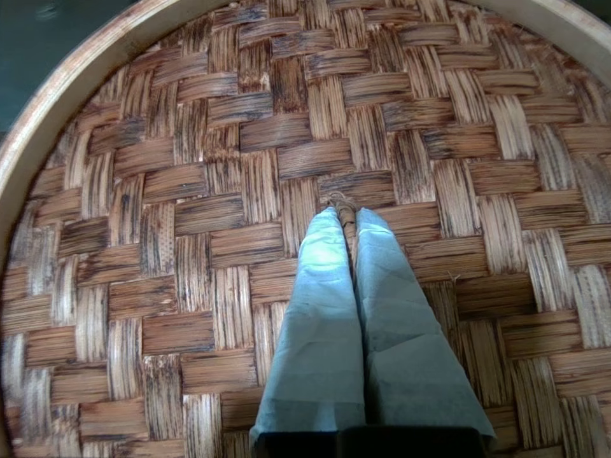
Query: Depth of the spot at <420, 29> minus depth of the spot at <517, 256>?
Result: Taking the spot at <517, 256> as the reference, the spot at <420, 29> is farther away by 0.04 m.
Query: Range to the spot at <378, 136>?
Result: The estimated depth of the spot at <378, 136> from the camera is 0.18 m.
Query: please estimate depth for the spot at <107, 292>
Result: Seen from the camera, the spot at <107, 292> lies at a depth of 0.18 m.
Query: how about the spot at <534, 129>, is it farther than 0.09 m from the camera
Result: yes
